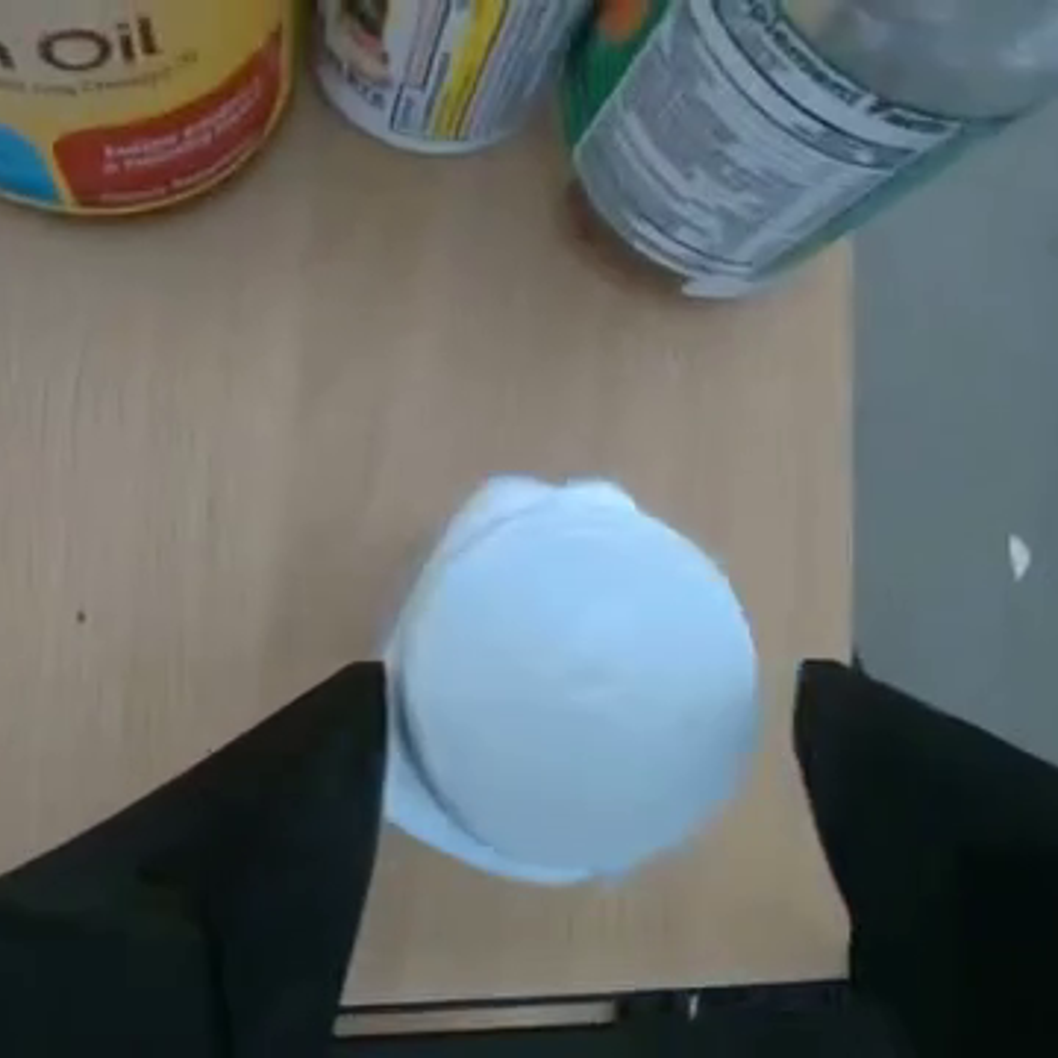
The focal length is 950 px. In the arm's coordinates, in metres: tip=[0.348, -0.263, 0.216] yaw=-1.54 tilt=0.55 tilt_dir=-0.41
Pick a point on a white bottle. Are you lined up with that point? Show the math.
White bottle: at (571, 680)
Spot straight below the gripper: (589, 695)
Gap right in the picture ≈ -0.006 m
Gap up in the picture ≈ 0.001 m
Picture right, in the arm's axes = (cos(yaw), sin(yaw)) = (cos(-1.54), sin(-1.54)) = (0.031, -1.000)
Picture up, in the arm's axes = (-sin(yaw), cos(yaw)) = (1.000, 0.031)
Move = gap right * picture right + gap up * picture up = -0.006 * (0.031, -1.000) + 0.001 * (1.000, 0.031) = (0.001, 0.006) m
Target = tip + move = (0.348, -0.263) + (0.001, 0.006) = (0.349, -0.257) m
Distance to move = sqrt(0.001^2 + 0.006^2) = 0.006 m
Lined up (within 0.02 m)? 0.006 < 0.02, so yes
